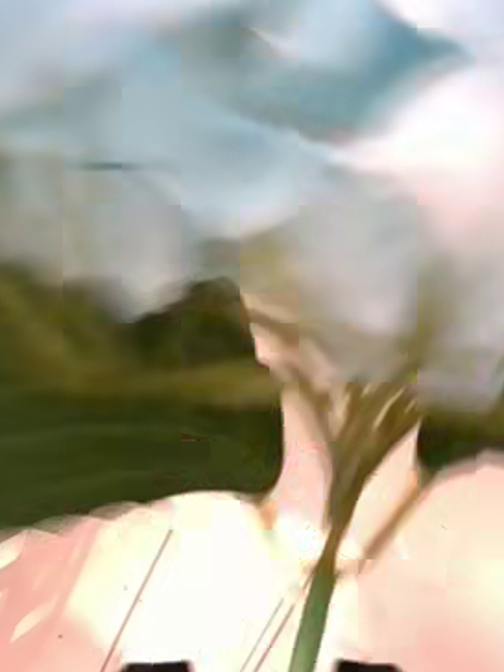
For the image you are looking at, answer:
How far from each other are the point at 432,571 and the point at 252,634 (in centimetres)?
7.1

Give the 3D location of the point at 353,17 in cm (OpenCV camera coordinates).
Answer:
(2.8, -8.8, 19.8)

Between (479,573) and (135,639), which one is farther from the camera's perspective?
(135,639)

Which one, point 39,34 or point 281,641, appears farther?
point 281,641

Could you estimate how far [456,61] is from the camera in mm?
192

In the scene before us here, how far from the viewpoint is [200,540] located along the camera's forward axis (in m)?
0.261

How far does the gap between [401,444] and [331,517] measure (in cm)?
3.6

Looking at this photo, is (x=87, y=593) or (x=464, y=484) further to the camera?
(x=87, y=593)

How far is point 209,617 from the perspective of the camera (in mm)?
266

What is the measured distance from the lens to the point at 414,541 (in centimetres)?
23.8

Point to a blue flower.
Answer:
(196,67)

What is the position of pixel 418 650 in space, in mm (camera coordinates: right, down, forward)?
(56, 107, 244)

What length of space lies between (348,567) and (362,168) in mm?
134

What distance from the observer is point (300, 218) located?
20.9 cm

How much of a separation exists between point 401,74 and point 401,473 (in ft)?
0.406

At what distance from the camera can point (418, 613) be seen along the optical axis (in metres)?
0.242

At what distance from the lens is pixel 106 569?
27.0cm

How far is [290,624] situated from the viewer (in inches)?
10.12
